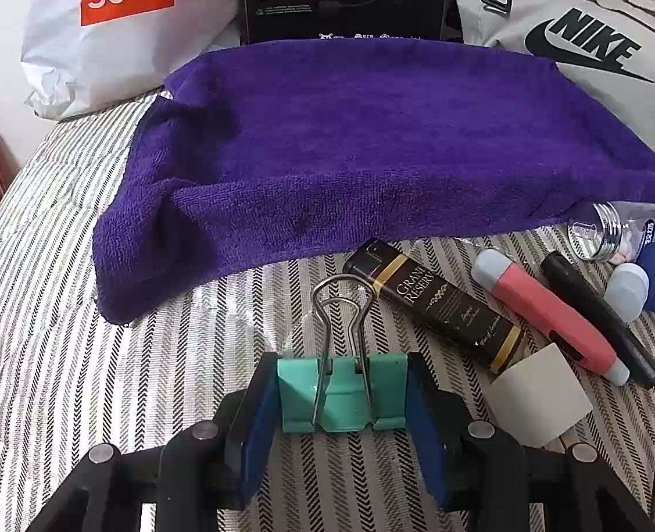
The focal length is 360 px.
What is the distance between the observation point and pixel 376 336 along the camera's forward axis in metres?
0.134

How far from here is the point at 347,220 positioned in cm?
14.7

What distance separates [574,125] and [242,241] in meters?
0.294

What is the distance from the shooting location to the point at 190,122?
0.181 m

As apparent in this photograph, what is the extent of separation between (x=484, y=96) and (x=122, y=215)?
0.285 m

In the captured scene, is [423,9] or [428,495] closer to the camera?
[428,495]

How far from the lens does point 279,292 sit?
0.484ft

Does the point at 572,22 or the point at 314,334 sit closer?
the point at 314,334

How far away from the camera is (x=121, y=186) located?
0.139 m

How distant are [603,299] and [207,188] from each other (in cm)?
17.8

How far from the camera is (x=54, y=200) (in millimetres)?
199

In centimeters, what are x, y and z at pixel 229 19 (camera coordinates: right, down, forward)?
(-10.0, -24.6, 28.6)

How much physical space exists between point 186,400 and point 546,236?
0.188m

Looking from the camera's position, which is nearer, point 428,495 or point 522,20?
point 428,495

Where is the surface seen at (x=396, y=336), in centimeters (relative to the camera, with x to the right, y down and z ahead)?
(2.6, 2.7, 13.4)

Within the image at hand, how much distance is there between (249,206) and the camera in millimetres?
135

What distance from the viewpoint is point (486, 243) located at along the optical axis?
163 millimetres

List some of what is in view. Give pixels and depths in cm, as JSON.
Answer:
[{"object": "teal binder clip", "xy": [342, 400], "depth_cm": 10.9}, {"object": "black marker", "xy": [603, 322], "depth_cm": 12.0}, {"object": "purple towel", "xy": [376, 147], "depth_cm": 20.6}, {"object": "pink tube", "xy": [551, 310], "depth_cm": 12.6}, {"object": "grey Nike bag", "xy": [597, 43], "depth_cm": 22.3}, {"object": "white cube", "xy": [539, 403], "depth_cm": 9.0}]
